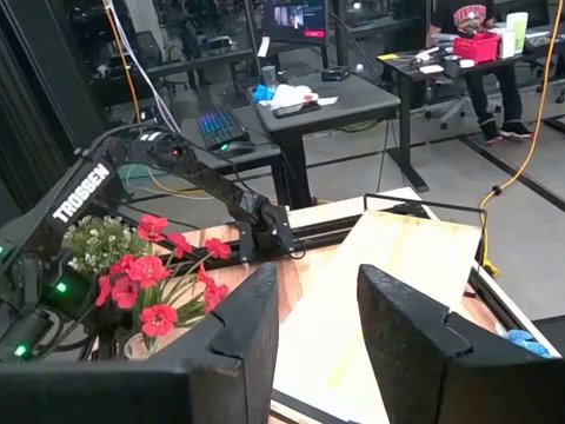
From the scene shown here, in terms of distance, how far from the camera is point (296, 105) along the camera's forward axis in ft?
4.432

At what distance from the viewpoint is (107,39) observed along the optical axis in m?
3.253

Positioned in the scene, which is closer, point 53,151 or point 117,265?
point 117,265

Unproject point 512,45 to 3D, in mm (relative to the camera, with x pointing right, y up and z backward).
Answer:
(1425, 1032, -2320)

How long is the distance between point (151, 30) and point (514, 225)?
3.194 metres

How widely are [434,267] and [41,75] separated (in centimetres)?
281.9

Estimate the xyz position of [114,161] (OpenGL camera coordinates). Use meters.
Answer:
(-0.236, 0.071, -0.538)

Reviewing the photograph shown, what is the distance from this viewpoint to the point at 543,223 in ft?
7.251

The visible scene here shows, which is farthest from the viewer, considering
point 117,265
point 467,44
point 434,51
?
point 434,51

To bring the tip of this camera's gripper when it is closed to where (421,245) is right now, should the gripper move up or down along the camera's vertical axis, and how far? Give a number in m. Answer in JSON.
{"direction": "down", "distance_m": 0.035}

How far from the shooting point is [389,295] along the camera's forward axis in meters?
0.083

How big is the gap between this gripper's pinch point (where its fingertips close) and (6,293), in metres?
0.485

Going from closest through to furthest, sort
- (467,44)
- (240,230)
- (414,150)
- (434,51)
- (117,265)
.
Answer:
(117,265)
(240,230)
(467,44)
(434,51)
(414,150)

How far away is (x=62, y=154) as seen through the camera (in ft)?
9.017

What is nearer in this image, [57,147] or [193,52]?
[57,147]

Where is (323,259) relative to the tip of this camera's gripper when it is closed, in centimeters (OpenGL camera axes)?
(7.9, -8.7, -73.9)

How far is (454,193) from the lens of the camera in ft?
8.635

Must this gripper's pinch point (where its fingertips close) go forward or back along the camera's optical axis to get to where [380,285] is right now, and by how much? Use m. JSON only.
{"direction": "back", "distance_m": 0.021}

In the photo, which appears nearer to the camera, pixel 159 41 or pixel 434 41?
pixel 434 41

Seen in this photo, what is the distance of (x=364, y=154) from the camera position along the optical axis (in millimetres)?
3405

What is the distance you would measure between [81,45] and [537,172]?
3.751 metres

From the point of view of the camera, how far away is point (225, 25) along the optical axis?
335.6 cm

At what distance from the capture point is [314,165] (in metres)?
3.389

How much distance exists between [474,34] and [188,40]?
2306 mm

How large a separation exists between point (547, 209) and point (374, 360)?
2761 millimetres

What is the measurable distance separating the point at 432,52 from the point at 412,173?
867mm

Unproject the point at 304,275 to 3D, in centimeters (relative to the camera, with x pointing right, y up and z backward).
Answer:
(4.7, -13.4, -81.3)
